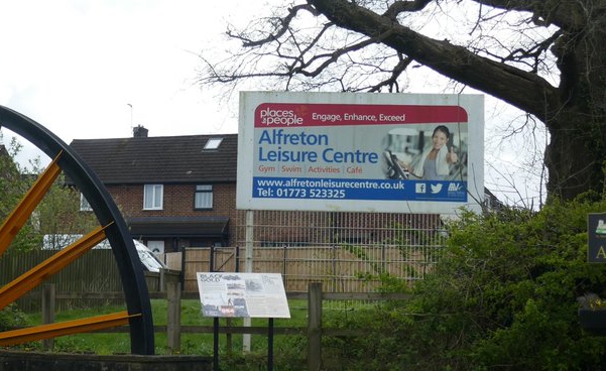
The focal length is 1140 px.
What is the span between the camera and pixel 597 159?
17504 millimetres

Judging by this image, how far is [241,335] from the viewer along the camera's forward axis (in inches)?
653

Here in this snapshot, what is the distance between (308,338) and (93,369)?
3.56 metres

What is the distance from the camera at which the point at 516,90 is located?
719 inches

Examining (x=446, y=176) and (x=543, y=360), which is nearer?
(x=543, y=360)

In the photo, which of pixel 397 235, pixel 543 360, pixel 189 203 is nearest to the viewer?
pixel 543 360

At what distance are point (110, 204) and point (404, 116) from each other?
223 inches

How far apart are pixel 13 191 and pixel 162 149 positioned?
33069mm

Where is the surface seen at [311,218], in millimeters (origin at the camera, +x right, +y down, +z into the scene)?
(125, 534, 18732)

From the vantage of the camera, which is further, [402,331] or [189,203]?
[189,203]

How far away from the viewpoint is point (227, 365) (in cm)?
1524

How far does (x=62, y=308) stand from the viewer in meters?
21.4

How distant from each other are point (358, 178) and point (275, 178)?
1.22m

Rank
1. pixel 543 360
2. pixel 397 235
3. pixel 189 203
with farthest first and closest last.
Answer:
pixel 189 203 → pixel 397 235 → pixel 543 360

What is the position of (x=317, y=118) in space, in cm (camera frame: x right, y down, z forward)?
(20, -99, 1696)

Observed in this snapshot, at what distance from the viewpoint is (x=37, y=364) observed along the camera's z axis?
1179 cm

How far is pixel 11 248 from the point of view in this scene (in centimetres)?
2045

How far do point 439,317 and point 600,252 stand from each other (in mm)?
3264

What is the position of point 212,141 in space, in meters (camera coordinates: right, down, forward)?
(-4.04, -1.95, 50.76)

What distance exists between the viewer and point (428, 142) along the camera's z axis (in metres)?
17.1

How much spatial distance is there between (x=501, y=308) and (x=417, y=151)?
3895 millimetres

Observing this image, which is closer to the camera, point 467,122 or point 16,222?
point 16,222

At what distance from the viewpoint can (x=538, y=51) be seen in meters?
17.7
